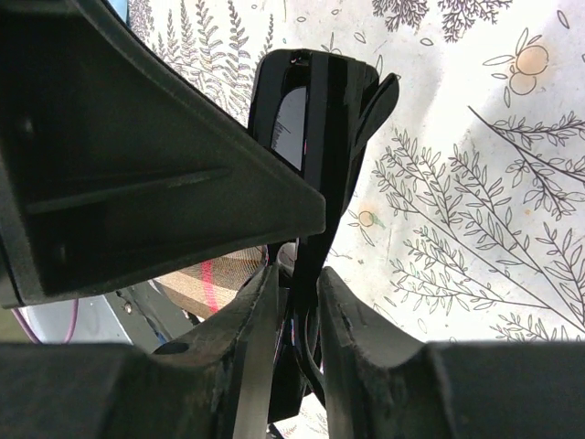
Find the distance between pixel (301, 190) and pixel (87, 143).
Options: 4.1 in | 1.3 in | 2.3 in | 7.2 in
2.3 in
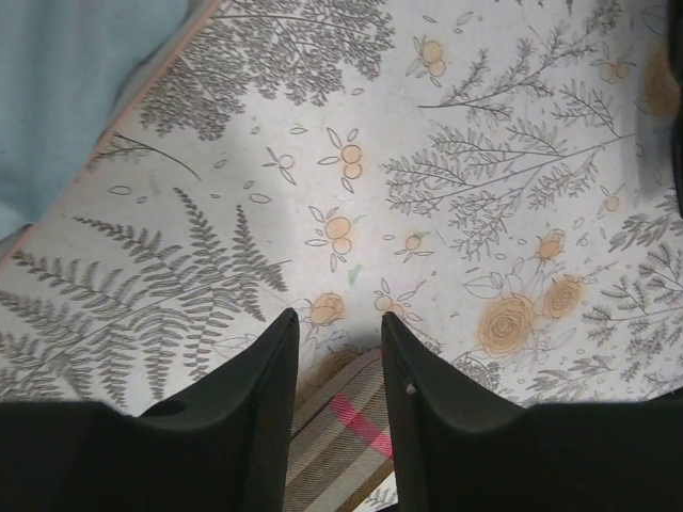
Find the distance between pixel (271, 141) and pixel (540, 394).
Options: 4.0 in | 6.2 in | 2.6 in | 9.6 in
9.6 in
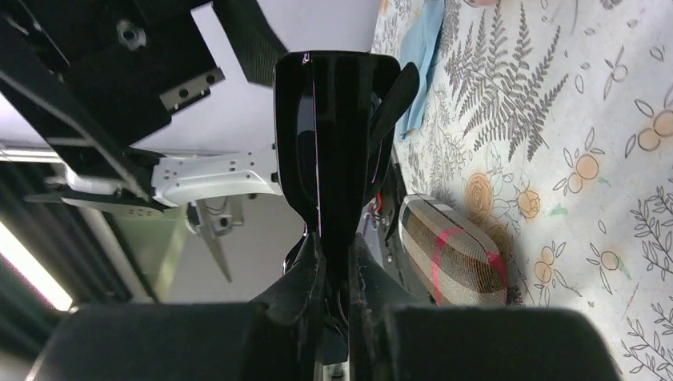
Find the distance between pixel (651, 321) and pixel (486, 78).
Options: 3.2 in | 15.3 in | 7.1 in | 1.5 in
7.1 in
